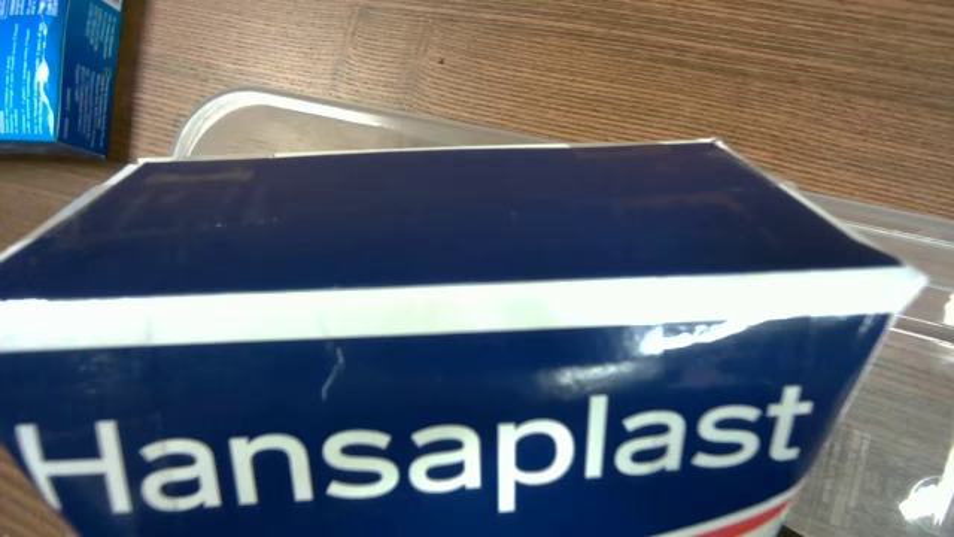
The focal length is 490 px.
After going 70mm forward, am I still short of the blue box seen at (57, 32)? yes
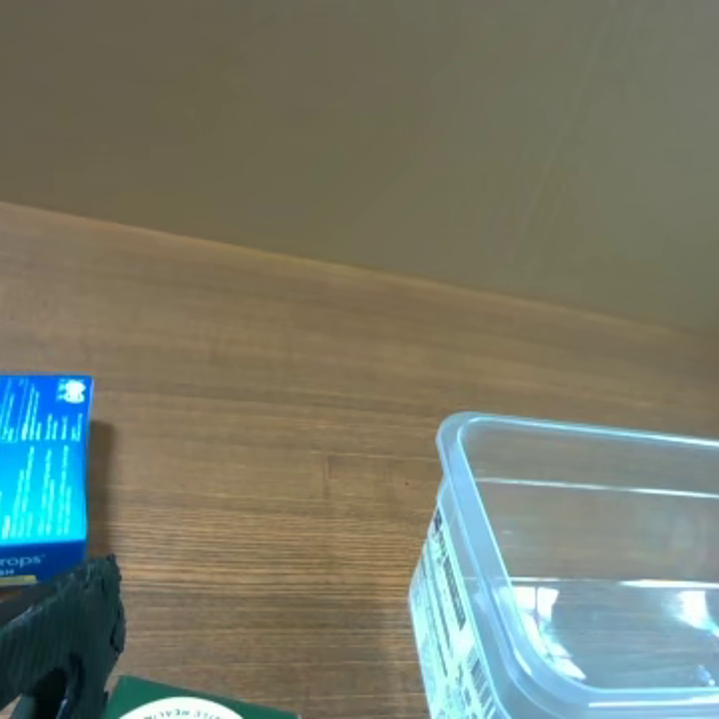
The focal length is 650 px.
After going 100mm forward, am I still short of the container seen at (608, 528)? yes
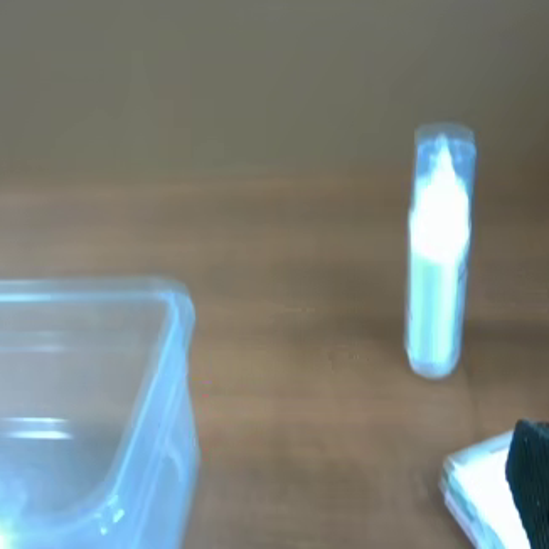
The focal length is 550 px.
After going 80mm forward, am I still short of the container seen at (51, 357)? yes
